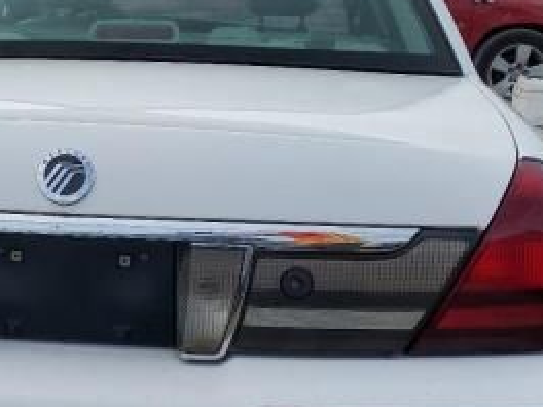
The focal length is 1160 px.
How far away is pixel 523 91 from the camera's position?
969 cm

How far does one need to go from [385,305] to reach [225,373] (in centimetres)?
30

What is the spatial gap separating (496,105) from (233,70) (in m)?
0.56

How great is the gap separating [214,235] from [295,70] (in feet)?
2.63

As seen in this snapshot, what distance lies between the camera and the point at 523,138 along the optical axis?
2.27 metres

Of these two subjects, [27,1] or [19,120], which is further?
[27,1]

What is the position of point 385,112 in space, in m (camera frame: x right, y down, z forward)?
(0.21, -0.17, 2.24)

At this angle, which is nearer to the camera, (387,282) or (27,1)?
(387,282)

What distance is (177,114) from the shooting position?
2.06 metres

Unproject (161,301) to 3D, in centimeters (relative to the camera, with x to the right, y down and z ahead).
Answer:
(-19, 17, 195)

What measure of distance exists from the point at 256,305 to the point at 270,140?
0.28 metres

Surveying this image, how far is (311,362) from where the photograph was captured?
6.51 feet

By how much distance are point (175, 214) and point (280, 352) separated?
1.00ft

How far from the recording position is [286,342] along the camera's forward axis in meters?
1.99

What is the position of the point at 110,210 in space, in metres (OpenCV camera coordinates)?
(-0.27, 0.01, 1.90)

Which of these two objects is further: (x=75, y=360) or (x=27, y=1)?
(x=27, y=1)

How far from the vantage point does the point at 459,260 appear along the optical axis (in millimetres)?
2028

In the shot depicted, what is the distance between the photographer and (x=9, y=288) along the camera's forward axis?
1950mm

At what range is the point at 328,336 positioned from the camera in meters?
1.99

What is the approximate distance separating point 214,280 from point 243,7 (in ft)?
4.14

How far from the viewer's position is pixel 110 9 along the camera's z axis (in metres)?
2.97
